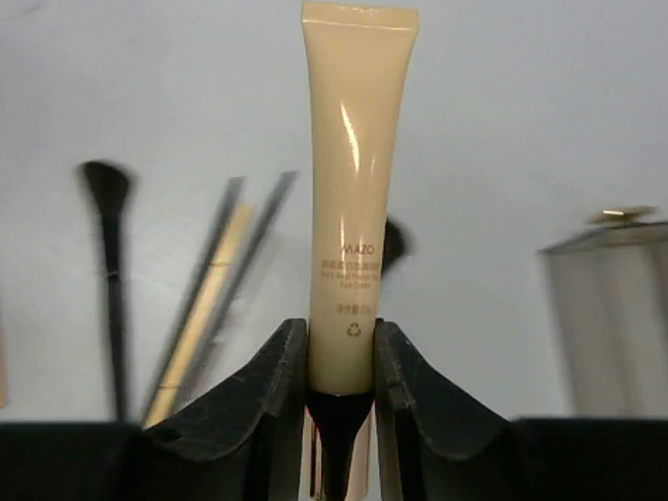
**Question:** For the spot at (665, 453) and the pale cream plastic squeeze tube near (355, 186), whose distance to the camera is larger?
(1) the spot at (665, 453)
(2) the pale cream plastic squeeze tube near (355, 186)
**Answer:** 2

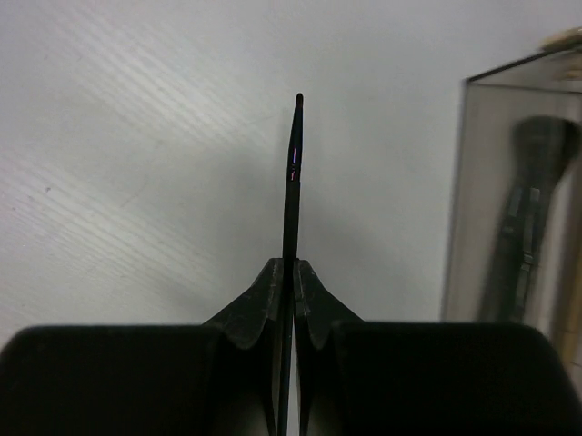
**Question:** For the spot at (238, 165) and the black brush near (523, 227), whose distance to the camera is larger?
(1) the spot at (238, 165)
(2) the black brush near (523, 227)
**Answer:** 2

